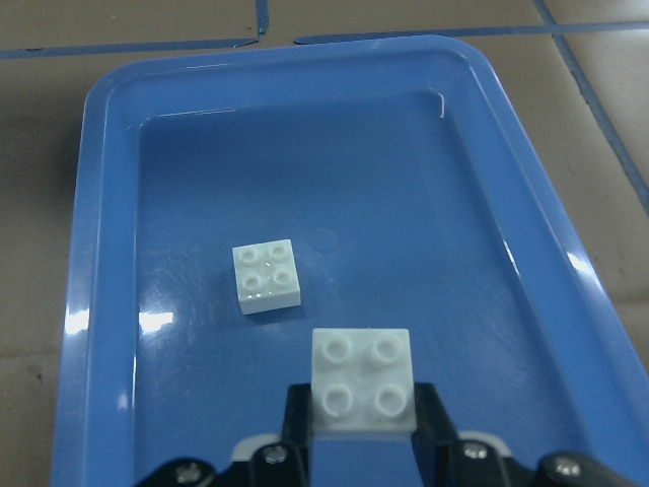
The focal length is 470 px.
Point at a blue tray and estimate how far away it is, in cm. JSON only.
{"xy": [381, 154], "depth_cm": 28.6}
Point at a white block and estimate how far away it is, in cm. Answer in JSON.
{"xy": [265, 266], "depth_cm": 22.3}
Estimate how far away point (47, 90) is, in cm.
30.0
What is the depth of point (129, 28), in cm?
33.3
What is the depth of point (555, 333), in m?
0.235
